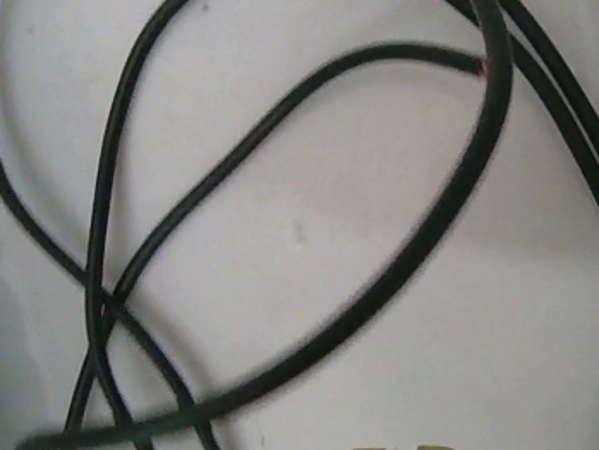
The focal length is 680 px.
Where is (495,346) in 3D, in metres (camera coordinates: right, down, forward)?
(0.038, 0.023, 0.126)

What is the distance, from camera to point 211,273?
0.469ft

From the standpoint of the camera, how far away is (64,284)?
0.499 ft

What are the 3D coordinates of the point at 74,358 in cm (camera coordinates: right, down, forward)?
(-4.8, 2.9, 15.3)

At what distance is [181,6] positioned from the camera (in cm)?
14.0

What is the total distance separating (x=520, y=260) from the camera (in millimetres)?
123

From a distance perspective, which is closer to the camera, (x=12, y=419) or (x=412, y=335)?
(x=412, y=335)

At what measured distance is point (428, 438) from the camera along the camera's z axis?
13.2 centimetres

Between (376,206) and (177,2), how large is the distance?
0.057 m

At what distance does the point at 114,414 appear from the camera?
148 millimetres

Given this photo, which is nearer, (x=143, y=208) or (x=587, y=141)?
(x=587, y=141)

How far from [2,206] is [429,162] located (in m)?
0.092

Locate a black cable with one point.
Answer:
[491, 103]

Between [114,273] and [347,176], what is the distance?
0.180 feet

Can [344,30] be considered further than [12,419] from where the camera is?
No

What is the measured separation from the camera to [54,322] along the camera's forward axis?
6.03 inches

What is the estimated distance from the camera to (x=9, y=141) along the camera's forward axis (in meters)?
0.153
